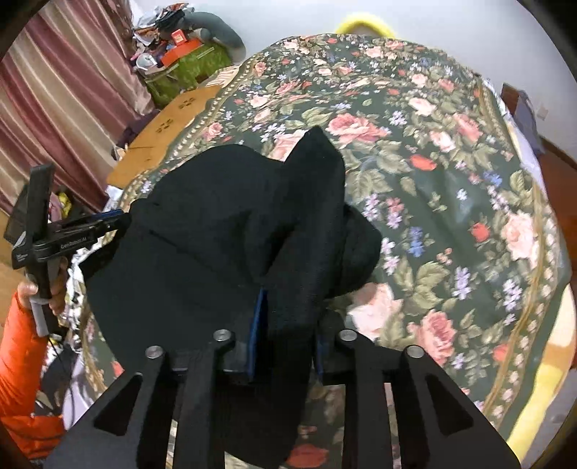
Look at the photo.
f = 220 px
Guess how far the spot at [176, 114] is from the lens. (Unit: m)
0.657 m

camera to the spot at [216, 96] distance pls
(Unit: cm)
52.3 cm

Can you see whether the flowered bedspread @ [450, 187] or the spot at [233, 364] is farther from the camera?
the flowered bedspread @ [450, 187]

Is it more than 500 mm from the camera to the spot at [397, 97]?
no

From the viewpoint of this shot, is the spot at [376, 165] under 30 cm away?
yes

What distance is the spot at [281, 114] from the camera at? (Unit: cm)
26.6 cm

